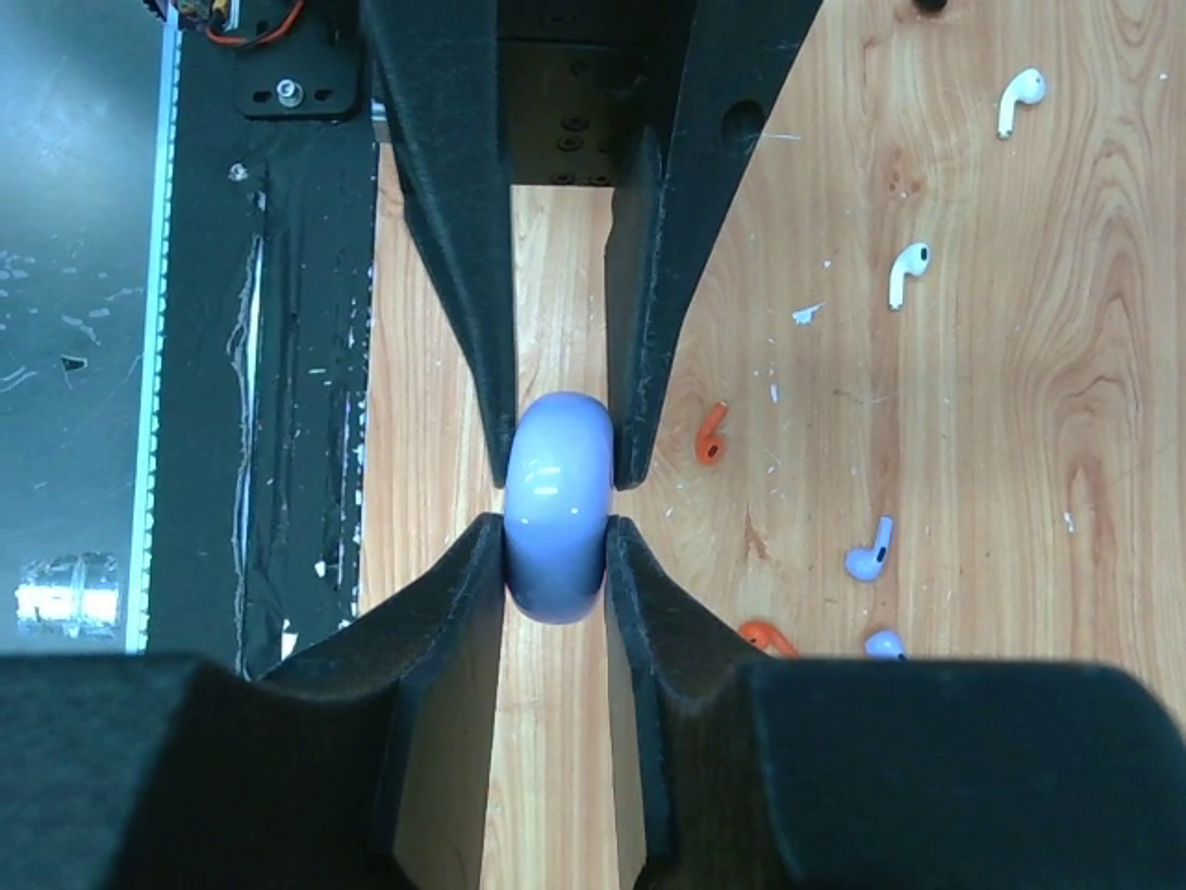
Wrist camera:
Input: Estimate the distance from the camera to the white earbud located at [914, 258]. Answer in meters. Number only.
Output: 0.346
